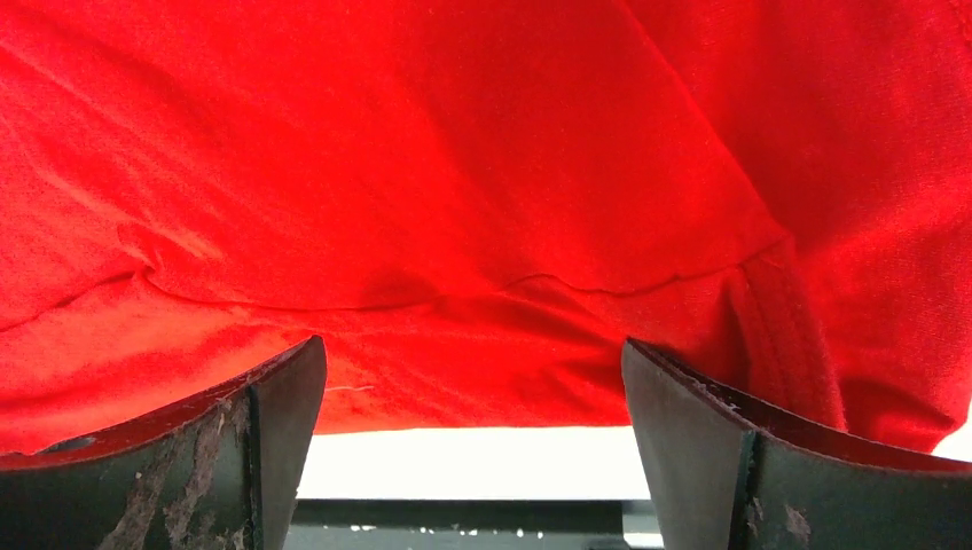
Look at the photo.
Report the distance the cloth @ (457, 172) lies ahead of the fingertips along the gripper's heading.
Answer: I'd say 0.9 in.
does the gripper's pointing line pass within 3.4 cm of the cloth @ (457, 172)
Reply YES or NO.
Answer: NO
